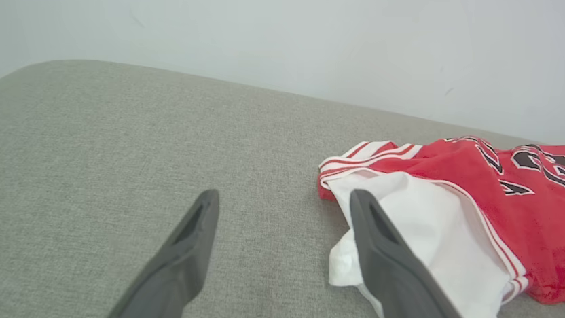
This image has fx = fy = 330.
[request] At what distance from the camera does the spot at (438, 230) appear? Give it in meters.
[reply] Around 0.187 m
[request] Which is closer to where the photo was taken from, the spot at (392, 179) or the spot at (517, 180)?
[reply] The spot at (392, 179)
[request] Measure the straight-line distance from the spot at (454, 244) to the spot at (517, 180). Give it in meters.
[reply] Around 0.129 m
[request] what is distance of the spot at (454, 244) to the camera
Give it in meters.
[reply] Around 0.201 m
[request] So which is further, the spot at (43, 167) or the spot at (108, 279)?
[reply] The spot at (43, 167)
[request] How far from the camera would you say the spot at (209, 13) is? Give it in meters.
[reply] Around 0.551 m
[request] If you measured straight from the spot at (43, 167) to the spot at (209, 13) with a ruler, what would you get? Give it in meters.
[reply] Around 0.398 m
[request] Report the point-to-point distance between the spot at (108, 279) and the spot at (438, 230). Give it in meters.
[reply] Around 0.189 m
